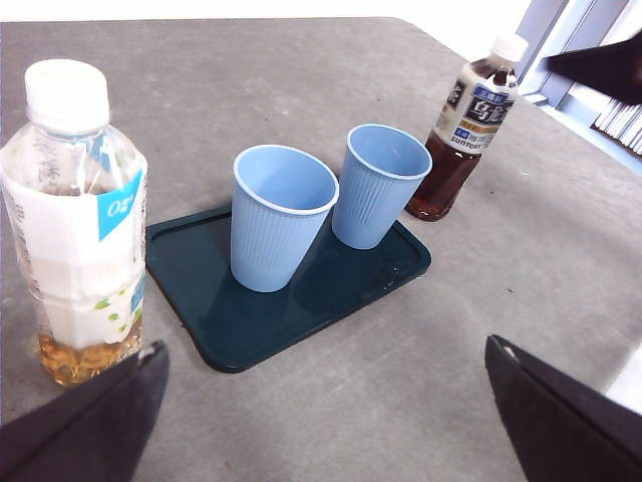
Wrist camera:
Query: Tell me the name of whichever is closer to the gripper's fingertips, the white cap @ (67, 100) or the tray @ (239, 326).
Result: white cap
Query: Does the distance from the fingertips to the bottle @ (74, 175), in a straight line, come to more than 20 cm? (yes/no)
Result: No
